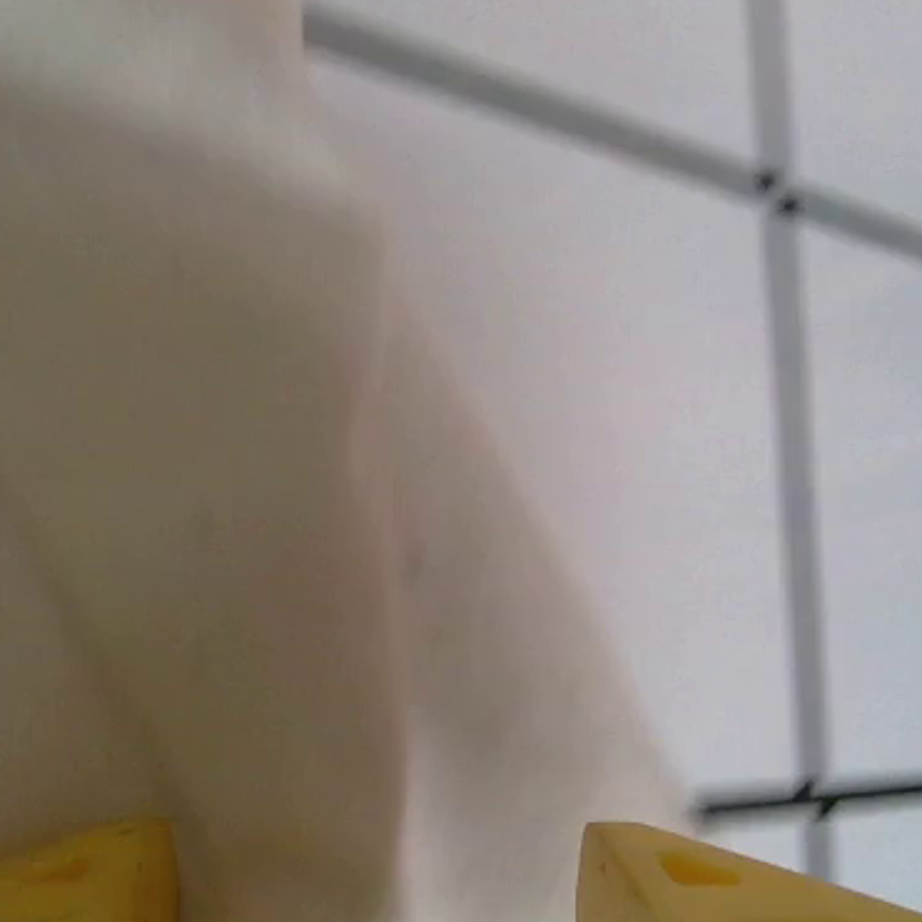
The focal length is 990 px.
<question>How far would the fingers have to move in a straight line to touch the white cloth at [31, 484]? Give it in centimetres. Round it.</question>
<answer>5</answer>
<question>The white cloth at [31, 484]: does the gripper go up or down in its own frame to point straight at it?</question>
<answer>up</answer>
